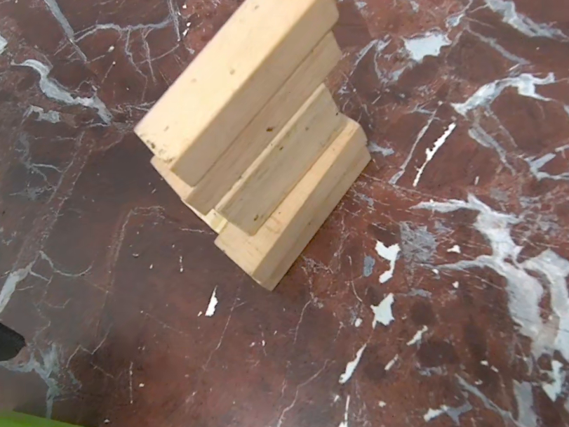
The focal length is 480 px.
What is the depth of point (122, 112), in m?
0.298
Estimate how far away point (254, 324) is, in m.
0.219
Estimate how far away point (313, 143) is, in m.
0.193
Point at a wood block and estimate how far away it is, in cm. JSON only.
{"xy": [282, 20], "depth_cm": 15.5}
